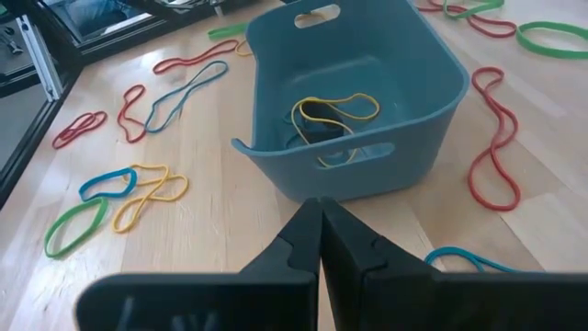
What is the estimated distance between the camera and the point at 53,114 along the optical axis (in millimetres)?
480

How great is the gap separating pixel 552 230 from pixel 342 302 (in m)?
0.169

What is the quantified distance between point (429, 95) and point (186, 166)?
9.18 inches

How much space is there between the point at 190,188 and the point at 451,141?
232mm

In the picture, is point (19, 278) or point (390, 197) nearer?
point (390, 197)

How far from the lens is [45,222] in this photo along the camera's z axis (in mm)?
309

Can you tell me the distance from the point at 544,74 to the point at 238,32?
0.408 m

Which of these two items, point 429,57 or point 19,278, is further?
point 19,278

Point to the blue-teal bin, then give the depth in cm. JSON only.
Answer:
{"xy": [354, 120], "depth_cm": 27.2}

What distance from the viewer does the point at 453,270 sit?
17.5cm

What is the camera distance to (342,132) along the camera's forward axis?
0.248 meters

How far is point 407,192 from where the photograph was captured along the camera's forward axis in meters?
0.217

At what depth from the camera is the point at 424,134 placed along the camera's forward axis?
0.530ft

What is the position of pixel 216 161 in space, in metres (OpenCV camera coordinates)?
(-0.077, -0.005, 0.297)

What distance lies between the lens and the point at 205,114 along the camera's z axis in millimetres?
357

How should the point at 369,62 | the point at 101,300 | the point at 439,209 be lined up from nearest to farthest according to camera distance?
the point at 101,300
the point at 439,209
the point at 369,62

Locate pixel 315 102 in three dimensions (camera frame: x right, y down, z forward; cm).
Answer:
(2.0, -5.6, 26.5)

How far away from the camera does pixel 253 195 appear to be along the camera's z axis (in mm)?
256
